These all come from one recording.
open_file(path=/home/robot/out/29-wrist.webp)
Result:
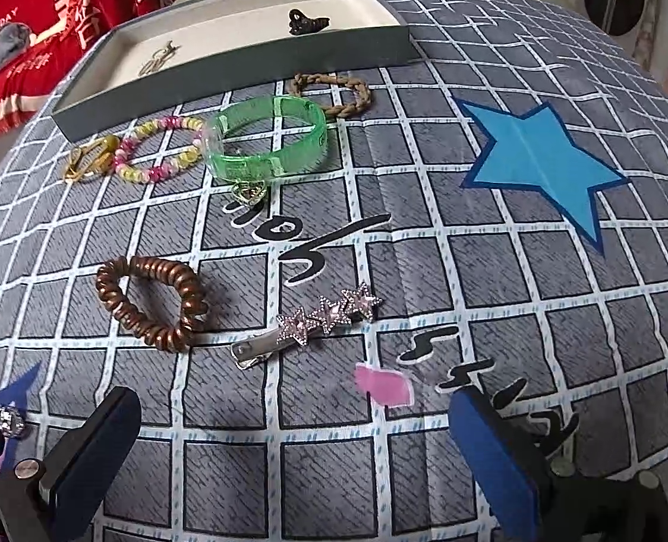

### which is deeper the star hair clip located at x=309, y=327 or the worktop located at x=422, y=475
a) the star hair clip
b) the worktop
a

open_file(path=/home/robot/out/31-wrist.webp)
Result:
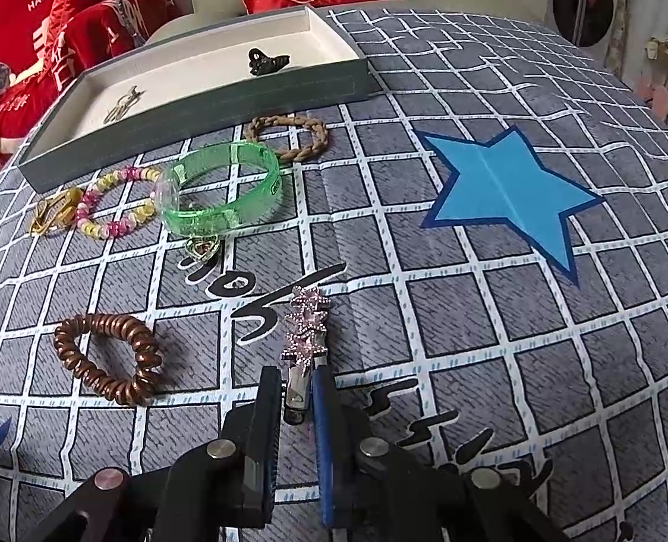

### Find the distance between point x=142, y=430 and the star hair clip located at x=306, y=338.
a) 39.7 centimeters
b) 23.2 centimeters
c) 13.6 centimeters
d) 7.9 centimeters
d

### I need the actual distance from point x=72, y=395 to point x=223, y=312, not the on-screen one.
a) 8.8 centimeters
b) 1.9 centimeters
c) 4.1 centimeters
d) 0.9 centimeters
a

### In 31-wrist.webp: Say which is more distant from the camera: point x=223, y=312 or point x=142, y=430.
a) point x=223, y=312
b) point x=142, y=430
a

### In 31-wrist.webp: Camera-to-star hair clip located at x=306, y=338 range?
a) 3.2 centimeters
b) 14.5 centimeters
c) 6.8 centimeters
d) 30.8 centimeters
b

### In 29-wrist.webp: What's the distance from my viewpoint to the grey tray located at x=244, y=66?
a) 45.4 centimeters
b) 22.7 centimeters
b

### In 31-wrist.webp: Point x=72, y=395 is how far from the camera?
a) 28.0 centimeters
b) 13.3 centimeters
b

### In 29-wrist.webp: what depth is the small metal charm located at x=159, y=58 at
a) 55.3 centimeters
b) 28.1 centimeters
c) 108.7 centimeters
b

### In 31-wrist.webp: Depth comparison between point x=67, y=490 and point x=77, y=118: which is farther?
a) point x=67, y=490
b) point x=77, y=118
b

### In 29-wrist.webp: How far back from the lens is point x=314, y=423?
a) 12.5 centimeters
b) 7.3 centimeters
a

